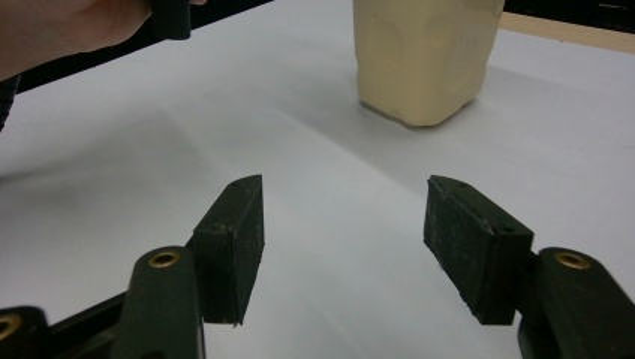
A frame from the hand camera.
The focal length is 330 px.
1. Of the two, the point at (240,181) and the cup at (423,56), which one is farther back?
cup at (423,56)
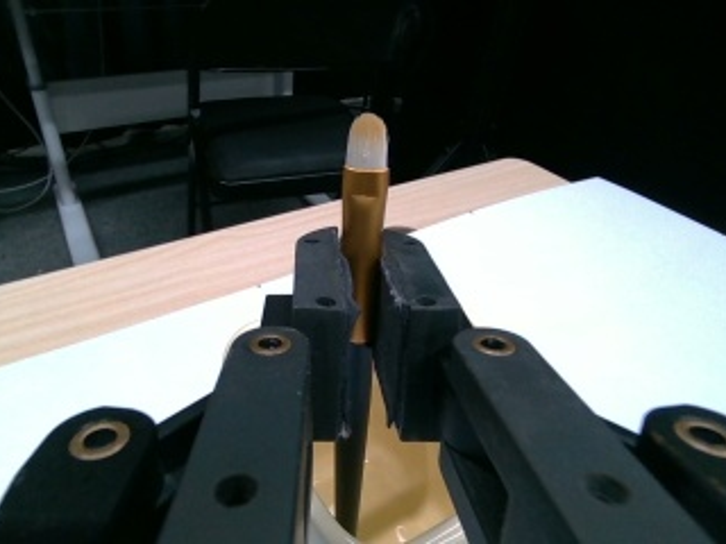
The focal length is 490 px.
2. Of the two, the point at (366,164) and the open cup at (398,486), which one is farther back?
open cup at (398,486)
